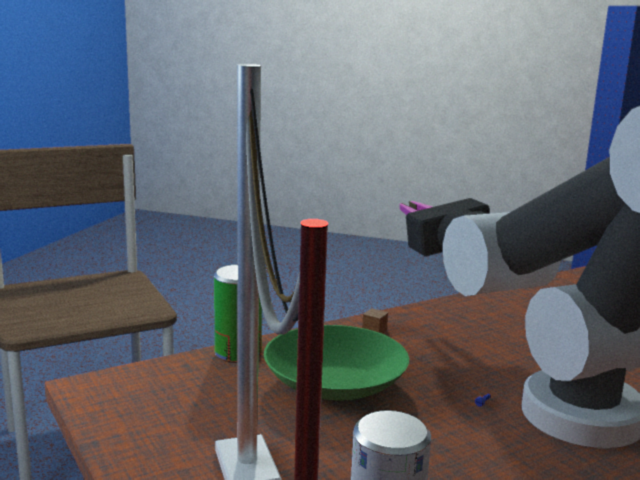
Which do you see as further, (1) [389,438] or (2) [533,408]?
(2) [533,408]

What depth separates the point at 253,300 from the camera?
0.696m

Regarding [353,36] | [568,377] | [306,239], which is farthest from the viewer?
[353,36]

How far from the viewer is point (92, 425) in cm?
83.4

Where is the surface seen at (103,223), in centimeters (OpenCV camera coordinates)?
(-130.8, -10.0, 439.6)

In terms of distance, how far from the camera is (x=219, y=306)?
0.979 meters

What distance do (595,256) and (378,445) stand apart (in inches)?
13.93

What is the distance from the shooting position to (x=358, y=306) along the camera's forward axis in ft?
10.663

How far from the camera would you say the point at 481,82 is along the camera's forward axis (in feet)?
12.746

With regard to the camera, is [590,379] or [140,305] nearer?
[590,379]

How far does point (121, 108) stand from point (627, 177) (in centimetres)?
413.6

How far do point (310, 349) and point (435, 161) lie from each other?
367.0 cm

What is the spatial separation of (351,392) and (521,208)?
31.0 cm

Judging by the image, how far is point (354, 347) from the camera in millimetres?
1014

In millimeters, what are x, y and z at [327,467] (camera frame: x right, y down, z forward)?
(8, 241, 771)

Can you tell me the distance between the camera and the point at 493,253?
92.7 cm

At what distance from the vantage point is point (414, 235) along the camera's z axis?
1100 millimetres
